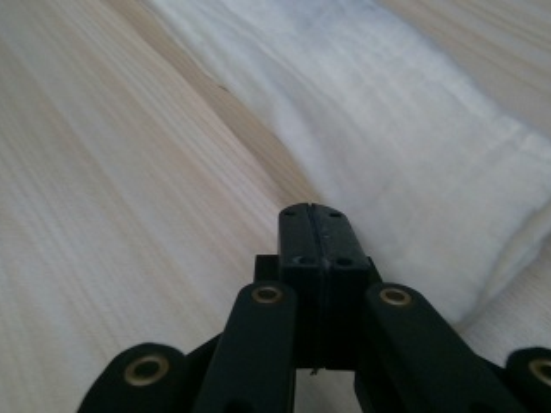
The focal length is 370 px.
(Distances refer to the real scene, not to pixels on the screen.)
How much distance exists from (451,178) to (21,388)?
15.3 cm

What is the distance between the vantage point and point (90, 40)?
0.573 ft

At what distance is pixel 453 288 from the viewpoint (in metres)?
0.112

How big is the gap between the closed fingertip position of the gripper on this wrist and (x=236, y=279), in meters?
0.026

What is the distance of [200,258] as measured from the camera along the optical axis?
124 mm

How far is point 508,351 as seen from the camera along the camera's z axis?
10.3 cm

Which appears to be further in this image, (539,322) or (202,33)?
(202,33)

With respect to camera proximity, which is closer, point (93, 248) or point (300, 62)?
point (93, 248)

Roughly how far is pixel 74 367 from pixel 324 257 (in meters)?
0.089

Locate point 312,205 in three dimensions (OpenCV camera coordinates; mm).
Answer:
(11, 0, 115)

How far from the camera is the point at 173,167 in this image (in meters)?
0.140

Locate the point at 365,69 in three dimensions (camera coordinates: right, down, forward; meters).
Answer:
(0.036, -0.055, 0.150)

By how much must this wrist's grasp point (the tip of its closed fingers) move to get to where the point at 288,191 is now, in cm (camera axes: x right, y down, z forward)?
(-0.3, -1.4, 1.9)

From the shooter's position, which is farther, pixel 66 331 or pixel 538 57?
pixel 538 57

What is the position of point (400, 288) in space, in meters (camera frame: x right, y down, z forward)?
(0.025, 0.016, 0.074)

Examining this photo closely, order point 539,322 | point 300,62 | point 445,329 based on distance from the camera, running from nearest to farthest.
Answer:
point 445,329 → point 539,322 → point 300,62

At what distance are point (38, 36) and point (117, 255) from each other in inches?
5.05

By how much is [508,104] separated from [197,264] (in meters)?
0.126

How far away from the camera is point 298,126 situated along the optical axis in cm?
14.1

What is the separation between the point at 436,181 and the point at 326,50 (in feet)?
0.236

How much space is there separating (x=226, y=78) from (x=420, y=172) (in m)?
0.086

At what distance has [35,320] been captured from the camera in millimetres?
121

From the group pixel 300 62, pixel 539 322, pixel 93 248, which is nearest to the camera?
pixel 539 322

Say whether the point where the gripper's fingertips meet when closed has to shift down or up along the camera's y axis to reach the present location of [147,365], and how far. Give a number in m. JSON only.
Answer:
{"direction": "down", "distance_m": 0.017}

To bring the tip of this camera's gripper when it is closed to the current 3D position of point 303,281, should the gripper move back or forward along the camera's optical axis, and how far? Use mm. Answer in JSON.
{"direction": "back", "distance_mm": 36}

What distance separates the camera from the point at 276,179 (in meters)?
0.134

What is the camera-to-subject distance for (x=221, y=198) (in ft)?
0.435
